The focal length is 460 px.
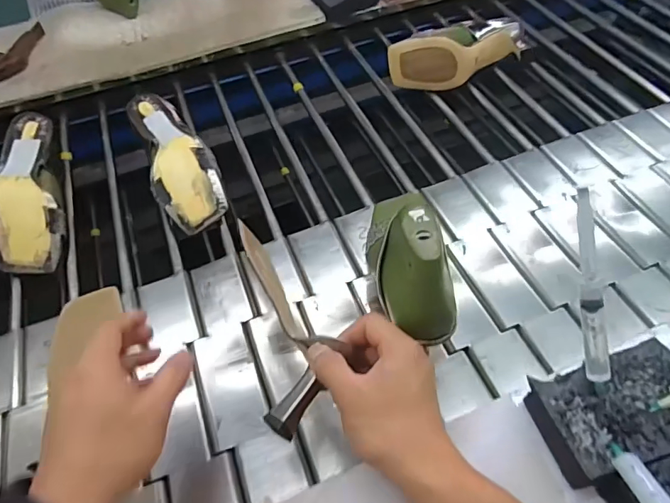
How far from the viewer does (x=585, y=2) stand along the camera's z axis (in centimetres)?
97.3

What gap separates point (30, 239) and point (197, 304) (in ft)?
0.76

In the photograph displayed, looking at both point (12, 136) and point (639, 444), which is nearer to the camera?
point (639, 444)

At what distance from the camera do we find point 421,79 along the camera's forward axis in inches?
28.63

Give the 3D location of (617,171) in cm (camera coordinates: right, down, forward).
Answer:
(38.5, -10.9, 63.0)

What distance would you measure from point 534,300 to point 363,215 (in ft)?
0.75

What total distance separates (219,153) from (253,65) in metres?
0.20

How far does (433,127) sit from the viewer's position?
1.03 m

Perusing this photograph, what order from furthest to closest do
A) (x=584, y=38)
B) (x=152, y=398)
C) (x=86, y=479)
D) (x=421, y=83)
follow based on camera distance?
(x=584, y=38)
(x=421, y=83)
(x=152, y=398)
(x=86, y=479)

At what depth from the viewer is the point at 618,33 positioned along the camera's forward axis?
90.3 cm

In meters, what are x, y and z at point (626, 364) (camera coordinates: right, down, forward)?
(0.239, 0.093, 0.379)

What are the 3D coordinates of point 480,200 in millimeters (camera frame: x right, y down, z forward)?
(193, -67, 611)

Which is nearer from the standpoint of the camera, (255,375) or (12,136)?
(255,375)

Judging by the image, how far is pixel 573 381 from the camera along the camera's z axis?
0.38 m

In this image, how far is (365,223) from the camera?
23.27 inches

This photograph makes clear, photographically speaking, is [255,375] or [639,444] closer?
[639,444]

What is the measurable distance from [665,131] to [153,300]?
75.0 cm

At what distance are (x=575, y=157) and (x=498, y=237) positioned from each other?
19.4 cm

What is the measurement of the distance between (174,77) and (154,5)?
0.761 ft

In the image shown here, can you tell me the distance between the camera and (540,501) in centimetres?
35.9

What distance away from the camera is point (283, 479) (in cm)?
42.7

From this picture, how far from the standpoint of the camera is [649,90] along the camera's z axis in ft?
2.44

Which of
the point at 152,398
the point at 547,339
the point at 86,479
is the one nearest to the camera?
the point at 86,479
